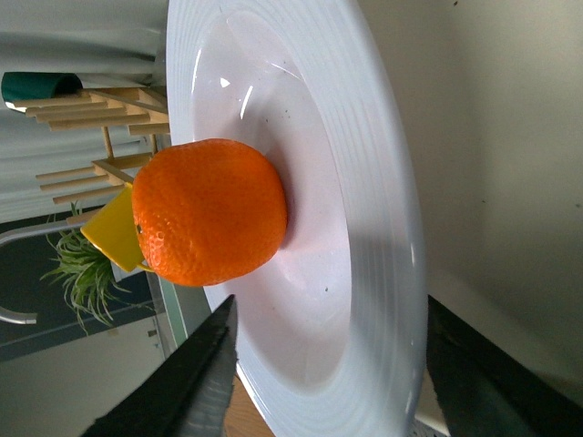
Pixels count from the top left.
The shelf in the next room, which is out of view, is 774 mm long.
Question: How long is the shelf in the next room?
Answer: The shelf in the next room is 774 mm long.

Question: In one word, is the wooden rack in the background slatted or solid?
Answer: Slatted

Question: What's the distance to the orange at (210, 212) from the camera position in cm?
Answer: 14.1 cm

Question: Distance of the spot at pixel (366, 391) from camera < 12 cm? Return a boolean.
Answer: true

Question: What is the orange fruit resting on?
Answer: The orange fruit is resting on a white plate.

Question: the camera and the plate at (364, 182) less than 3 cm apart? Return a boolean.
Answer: false

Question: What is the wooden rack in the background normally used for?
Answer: It is normally used for holding dishes while they dry.

